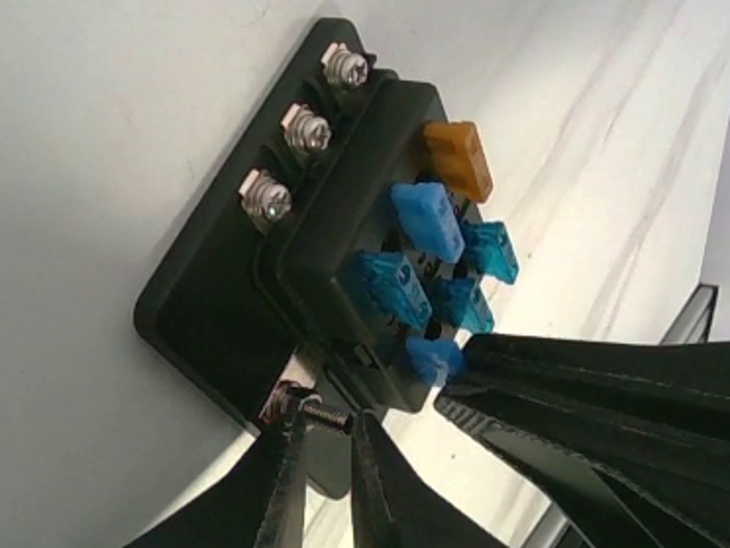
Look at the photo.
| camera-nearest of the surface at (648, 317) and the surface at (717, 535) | The surface at (717, 535). |
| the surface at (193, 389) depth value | 13.8cm. |
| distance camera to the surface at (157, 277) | 12.4cm. |
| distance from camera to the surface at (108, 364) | 12.0cm. |
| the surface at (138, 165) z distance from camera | 11.8cm. |
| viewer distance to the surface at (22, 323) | 10.5cm. |
